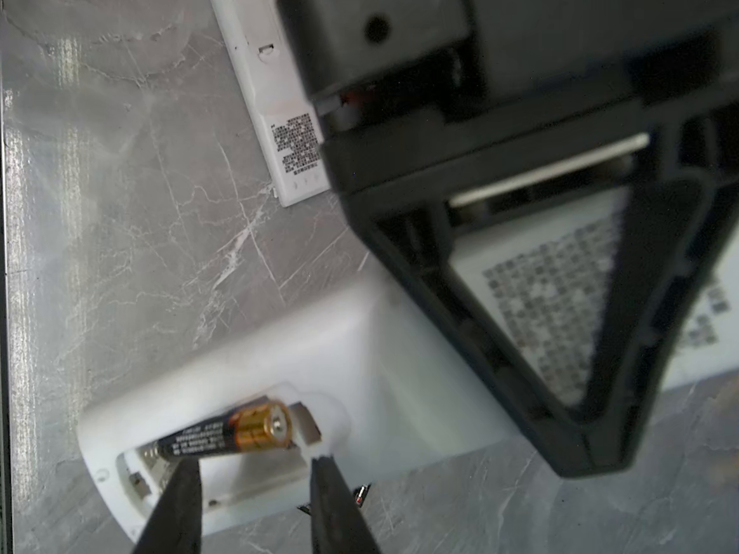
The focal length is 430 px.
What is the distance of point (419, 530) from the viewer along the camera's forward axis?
0.414 m

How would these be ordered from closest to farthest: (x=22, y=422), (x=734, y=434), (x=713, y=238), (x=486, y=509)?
(x=713, y=238) → (x=22, y=422) → (x=486, y=509) → (x=734, y=434)

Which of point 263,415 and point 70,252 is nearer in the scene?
point 263,415

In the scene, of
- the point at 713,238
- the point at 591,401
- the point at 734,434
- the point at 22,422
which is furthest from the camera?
the point at 734,434

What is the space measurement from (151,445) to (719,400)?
0.609m

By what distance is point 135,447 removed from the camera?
0.113 meters

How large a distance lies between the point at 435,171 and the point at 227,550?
1.200 ft

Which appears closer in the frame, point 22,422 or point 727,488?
point 22,422

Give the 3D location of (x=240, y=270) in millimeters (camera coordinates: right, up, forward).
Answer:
(-102, 4, 322)

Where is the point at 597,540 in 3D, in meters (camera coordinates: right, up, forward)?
(0.208, -0.235, 0.504)

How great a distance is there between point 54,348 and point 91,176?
4.73 inches

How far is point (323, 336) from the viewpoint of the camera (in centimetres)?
10.4

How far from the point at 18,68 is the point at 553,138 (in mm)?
337

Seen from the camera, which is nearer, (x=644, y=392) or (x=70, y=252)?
(x=644, y=392)

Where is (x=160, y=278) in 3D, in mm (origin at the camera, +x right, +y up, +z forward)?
(-157, -2, 295)

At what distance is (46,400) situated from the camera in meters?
0.269

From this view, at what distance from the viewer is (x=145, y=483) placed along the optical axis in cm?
11.9

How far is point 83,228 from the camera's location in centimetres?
26.8

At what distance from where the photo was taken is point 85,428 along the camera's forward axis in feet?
0.371

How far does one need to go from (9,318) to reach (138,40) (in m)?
0.211

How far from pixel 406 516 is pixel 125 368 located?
0.269m

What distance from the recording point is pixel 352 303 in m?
0.104

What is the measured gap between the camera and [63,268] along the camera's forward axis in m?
0.265
